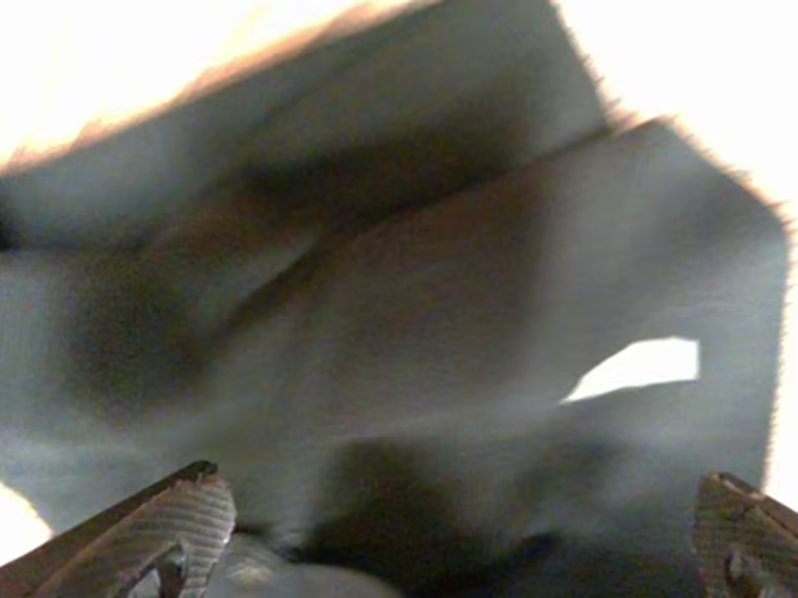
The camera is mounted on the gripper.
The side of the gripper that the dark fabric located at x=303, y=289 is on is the left.
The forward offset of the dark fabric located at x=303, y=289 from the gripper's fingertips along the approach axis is 7.2cm.
